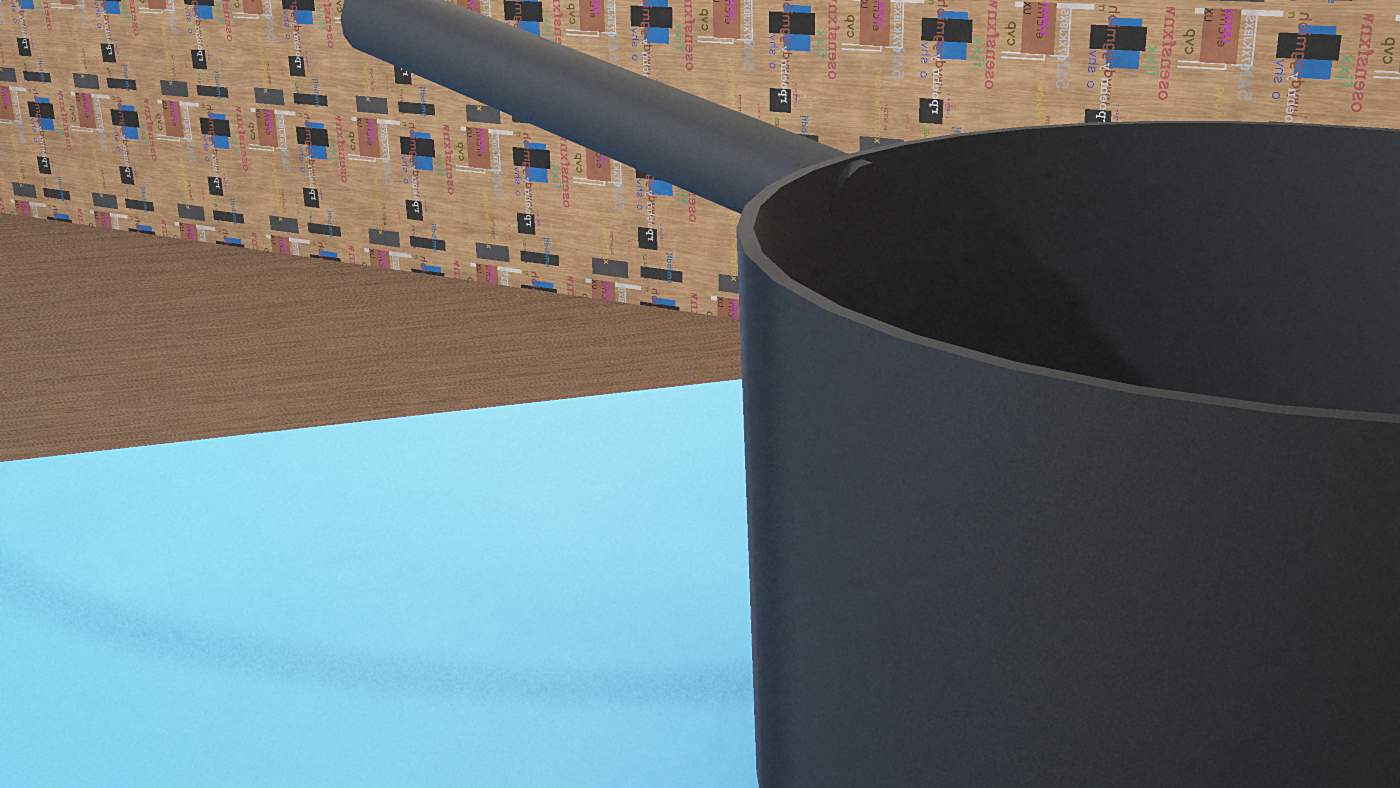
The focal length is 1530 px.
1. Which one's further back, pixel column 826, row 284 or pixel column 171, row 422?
pixel column 171, row 422
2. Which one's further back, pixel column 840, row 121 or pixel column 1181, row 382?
pixel column 840, row 121
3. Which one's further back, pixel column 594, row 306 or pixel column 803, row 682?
pixel column 594, row 306
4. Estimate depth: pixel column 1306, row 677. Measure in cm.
19.6 cm
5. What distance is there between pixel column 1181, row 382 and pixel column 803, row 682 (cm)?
16.8 cm
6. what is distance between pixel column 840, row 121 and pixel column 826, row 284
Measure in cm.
247.4 cm
